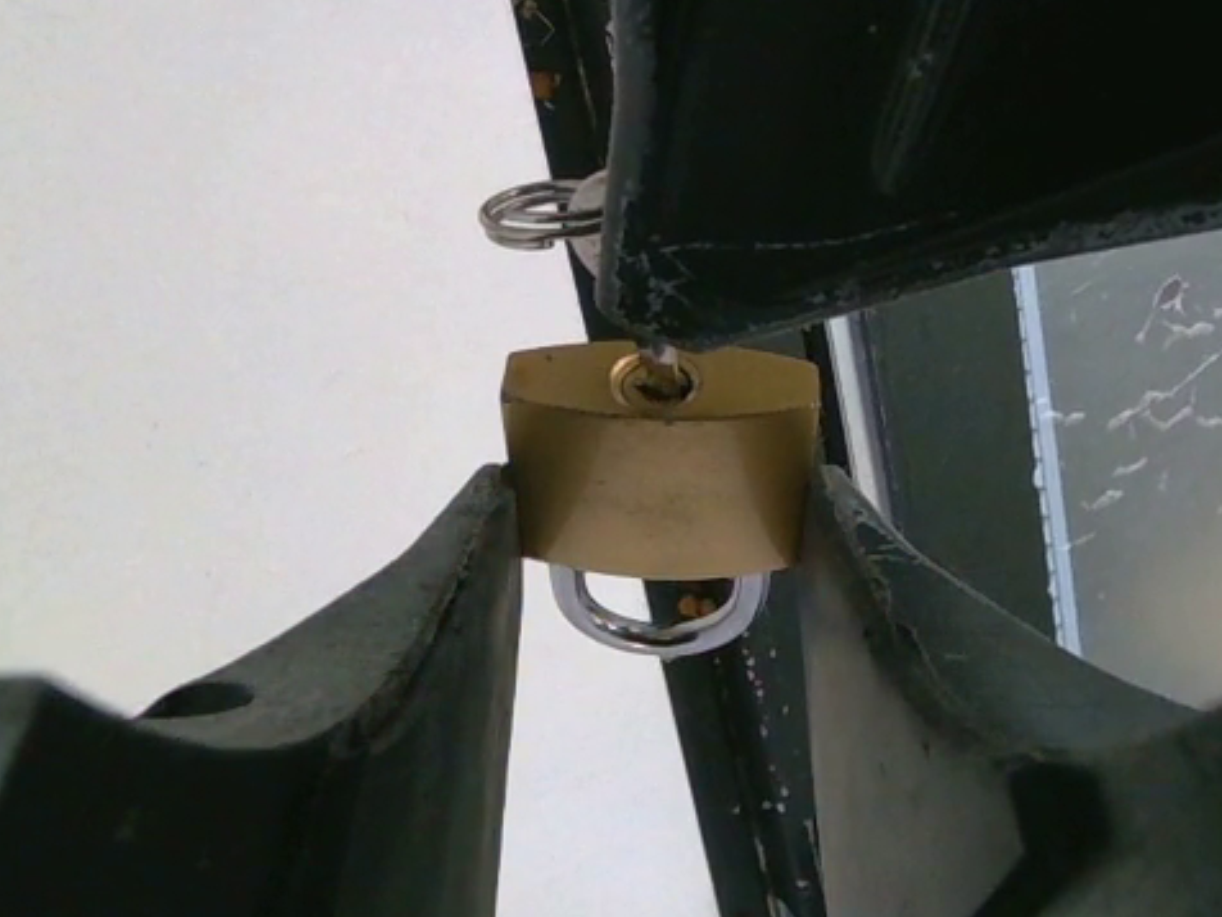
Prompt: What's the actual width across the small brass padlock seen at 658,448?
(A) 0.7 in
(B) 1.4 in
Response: B

